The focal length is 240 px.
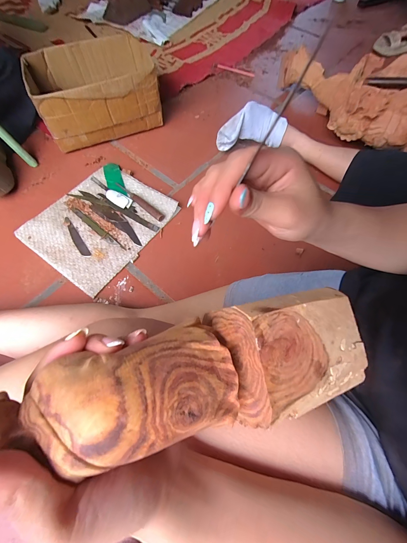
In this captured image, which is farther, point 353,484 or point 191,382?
point 353,484

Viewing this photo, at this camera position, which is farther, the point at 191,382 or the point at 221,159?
the point at 221,159

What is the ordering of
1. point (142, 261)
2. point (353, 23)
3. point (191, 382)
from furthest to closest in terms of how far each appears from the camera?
point (353, 23) → point (142, 261) → point (191, 382)

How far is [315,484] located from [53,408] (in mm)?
233

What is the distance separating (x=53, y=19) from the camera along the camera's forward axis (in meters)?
1.17

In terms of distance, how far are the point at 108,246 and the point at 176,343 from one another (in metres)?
0.49

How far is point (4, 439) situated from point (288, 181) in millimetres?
222

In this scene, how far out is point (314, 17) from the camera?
1.16 metres

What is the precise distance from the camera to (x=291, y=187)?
0.599 feet

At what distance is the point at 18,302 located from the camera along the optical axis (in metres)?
0.53

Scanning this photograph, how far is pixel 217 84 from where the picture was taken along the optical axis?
2.964 ft

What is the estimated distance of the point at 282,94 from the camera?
87.2 cm

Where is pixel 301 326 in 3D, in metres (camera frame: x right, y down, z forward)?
(0.073, 0.041, 0.180)

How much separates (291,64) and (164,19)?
30.10 inches

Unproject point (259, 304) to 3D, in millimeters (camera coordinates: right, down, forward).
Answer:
(41, 24, 179)

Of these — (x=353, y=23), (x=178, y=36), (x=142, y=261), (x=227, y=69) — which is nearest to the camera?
(x=142, y=261)

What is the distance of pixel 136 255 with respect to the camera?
0.57 m

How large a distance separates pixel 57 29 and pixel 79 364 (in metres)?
1.68

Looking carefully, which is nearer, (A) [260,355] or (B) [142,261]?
(A) [260,355]

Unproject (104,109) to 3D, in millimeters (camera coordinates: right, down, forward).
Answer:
(-272, -445, 670)

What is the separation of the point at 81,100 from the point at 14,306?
0.54 metres

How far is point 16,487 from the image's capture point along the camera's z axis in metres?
0.10

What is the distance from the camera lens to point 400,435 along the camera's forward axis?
0.22 m
